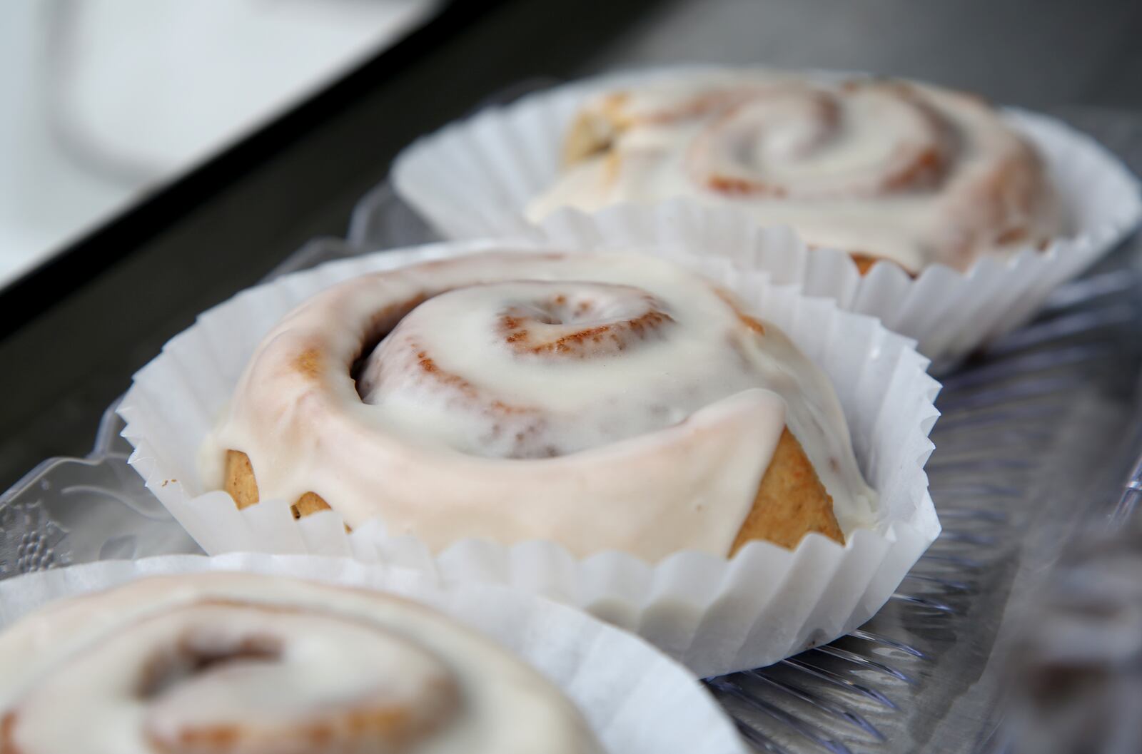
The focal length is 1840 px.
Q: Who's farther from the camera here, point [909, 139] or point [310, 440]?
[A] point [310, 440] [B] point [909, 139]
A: [B]
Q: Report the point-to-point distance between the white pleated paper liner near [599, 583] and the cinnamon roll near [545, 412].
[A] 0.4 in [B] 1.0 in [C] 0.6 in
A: [B]
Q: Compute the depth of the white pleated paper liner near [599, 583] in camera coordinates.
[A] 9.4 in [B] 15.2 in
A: [A]
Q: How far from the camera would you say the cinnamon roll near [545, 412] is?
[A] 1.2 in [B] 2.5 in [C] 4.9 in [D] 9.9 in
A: [D]
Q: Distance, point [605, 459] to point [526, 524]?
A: 0.5 in
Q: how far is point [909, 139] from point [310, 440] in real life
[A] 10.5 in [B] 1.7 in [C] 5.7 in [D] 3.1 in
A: [C]
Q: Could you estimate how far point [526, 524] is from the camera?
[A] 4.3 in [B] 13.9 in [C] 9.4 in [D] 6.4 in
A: [C]
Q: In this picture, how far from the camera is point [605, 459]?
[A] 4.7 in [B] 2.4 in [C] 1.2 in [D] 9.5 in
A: [D]
